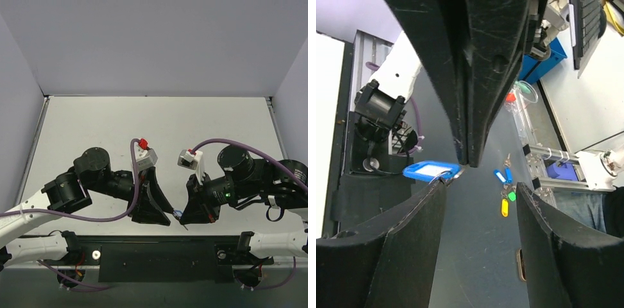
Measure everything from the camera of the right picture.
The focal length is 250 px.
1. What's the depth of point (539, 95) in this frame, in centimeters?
approx. 274.7 cm
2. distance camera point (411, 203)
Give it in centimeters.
approx. 10.7 cm
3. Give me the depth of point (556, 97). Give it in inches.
approx. 103.2 in
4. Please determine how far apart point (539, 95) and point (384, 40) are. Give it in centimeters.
approx. 230.2 cm
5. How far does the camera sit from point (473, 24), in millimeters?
approx. 98 mm
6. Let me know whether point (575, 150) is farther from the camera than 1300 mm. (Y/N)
Y
